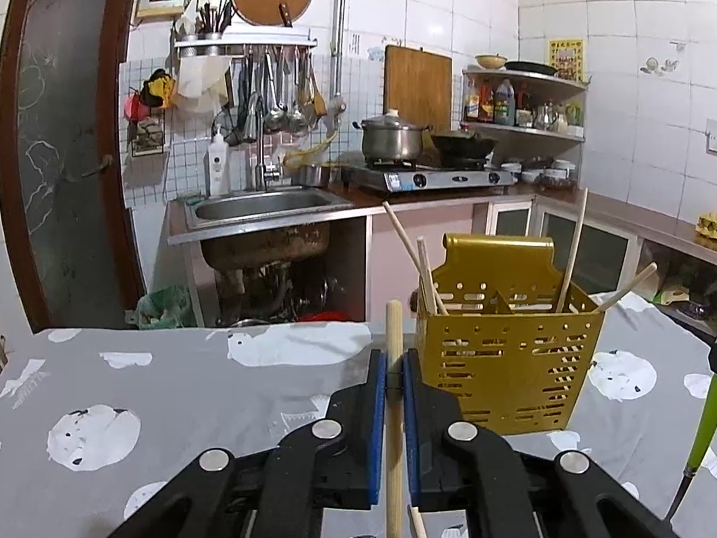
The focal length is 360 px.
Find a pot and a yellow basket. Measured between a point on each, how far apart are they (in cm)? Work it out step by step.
Pot: at (391, 138), depth ~ 130.7 cm
Yellow basket: at (514, 363), depth ~ 27.0 cm
Gap in the image plane ~ 58.7 cm
Depth gap = 130.7 - 27.0 = 103.7 cm
Distance = sqrt(gap in the image plane**2 + depth gap**2) = sqrt(58.7**2 + 103.7**2) = 119.2 cm
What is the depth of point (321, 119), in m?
1.462
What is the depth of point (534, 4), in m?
1.787
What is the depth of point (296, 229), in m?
1.091
